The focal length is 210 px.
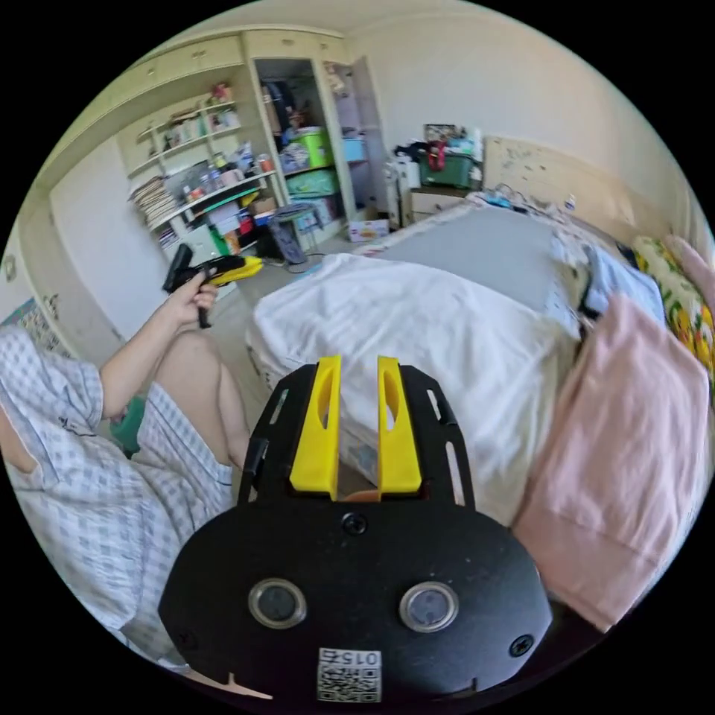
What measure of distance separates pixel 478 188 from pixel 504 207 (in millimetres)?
699

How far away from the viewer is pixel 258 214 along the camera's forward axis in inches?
84.94

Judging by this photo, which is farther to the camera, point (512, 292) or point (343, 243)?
point (343, 243)

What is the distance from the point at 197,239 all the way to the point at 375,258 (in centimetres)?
235.5

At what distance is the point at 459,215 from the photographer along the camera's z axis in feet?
3.808

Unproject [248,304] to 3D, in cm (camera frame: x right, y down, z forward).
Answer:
(-122.3, -63.2, 206.6)

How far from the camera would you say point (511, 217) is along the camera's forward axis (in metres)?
1.178

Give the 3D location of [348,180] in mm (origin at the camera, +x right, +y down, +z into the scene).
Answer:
(-172, -2699, 2436)

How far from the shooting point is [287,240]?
2.258 meters

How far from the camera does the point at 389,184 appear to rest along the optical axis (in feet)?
7.236

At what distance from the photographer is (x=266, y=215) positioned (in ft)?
7.178

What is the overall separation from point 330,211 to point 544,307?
3.429 m

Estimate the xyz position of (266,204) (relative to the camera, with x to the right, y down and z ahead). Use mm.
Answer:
(-1231, -2070, 2141)

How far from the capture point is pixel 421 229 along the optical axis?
3.050 feet

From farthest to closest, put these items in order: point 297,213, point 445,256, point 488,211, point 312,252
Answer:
1. point 312,252
2. point 297,213
3. point 488,211
4. point 445,256

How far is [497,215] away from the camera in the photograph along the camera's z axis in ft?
3.890

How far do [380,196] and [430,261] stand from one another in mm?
3404

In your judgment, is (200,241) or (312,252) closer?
(200,241)

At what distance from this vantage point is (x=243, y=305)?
206.9 centimetres

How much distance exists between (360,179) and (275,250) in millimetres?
2022

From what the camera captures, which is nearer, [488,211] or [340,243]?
[488,211]

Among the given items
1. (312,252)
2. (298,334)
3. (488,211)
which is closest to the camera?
(298,334)

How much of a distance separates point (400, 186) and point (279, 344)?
288.7 cm
